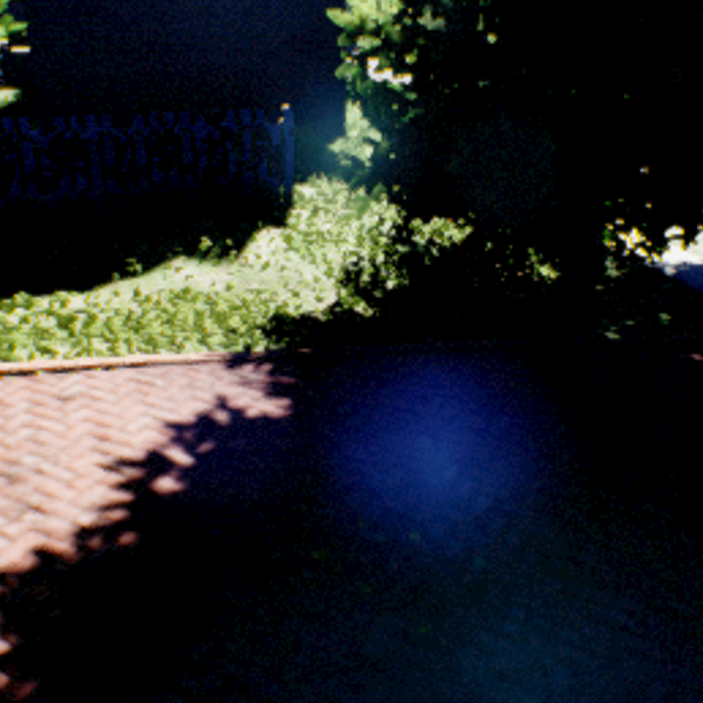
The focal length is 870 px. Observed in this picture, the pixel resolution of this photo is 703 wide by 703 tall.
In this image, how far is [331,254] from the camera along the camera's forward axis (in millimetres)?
11766

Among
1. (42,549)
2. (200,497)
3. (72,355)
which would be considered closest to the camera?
(42,549)

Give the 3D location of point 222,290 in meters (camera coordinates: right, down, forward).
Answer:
(-1.60, -0.80, 10.94)

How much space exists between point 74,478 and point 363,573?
228 centimetres

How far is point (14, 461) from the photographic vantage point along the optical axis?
665 centimetres

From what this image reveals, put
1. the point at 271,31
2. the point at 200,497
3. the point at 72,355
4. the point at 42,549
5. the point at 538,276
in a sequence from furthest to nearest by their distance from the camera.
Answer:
the point at 271,31 → the point at 538,276 → the point at 72,355 → the point at 200,497 → the point at 42,549

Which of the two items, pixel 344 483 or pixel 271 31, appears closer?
pixel 344 483

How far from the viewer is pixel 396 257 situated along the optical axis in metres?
11.9

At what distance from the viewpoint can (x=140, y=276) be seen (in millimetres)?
10870

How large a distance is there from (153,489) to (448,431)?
2640mm

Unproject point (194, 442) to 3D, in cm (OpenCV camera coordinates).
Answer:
(-124, 71, 713)

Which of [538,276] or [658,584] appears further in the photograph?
[538,276]

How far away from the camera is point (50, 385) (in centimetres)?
791

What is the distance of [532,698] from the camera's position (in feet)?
15.8

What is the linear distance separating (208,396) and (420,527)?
2.57 m

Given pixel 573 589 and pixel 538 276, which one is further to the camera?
pixel 538 276

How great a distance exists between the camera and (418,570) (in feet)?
19.0

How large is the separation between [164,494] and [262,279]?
5.23m

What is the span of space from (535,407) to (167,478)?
3.67 meters

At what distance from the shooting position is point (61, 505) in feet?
20.2

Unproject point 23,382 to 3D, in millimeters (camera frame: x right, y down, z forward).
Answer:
(-2910, 249, 7924)

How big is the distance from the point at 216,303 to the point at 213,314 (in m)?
0.46

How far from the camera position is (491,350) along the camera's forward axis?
9769mm
